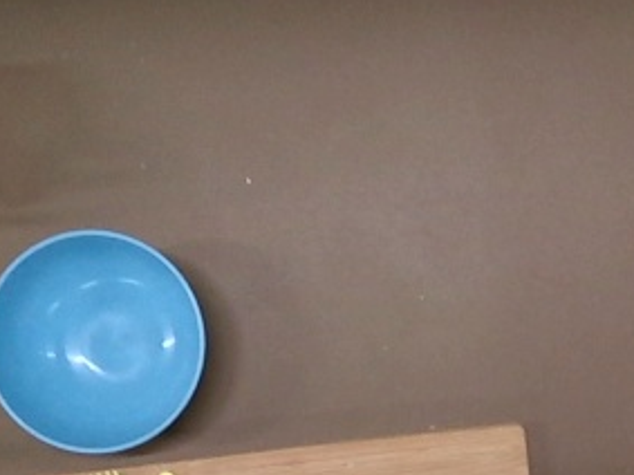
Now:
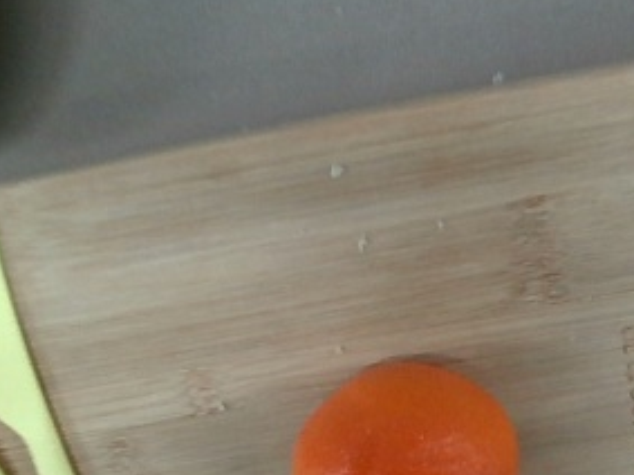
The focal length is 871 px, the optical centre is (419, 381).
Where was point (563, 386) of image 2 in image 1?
out of view
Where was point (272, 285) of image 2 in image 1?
out of view
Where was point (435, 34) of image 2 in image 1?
[403, 406]
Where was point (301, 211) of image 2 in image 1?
out of view
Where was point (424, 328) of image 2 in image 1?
out of view
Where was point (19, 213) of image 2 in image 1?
out of view
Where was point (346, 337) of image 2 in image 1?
out of view
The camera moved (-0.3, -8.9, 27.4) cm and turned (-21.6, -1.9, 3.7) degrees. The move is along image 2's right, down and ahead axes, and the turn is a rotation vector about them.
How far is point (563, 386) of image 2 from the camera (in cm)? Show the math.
In image 1: out of view, so can't triangulate
Estimated depth: about 30.7 cm
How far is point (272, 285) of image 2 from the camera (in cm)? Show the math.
In image 1: out of view, so can't triangulate
Estimated depth: about 29.2 cm
